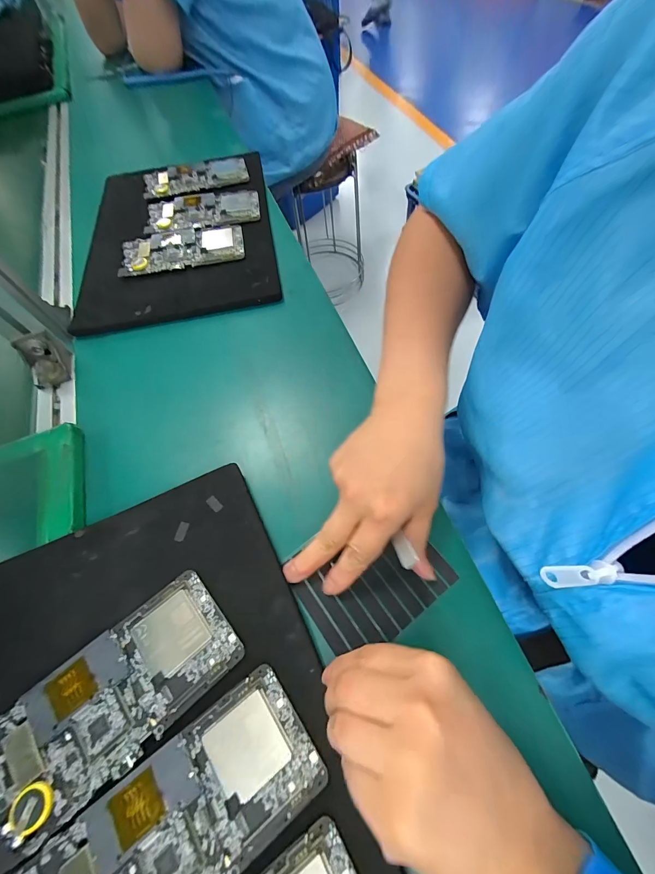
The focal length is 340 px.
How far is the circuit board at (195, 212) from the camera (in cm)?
48.6
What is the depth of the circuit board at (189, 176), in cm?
52.7
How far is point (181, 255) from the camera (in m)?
0.444
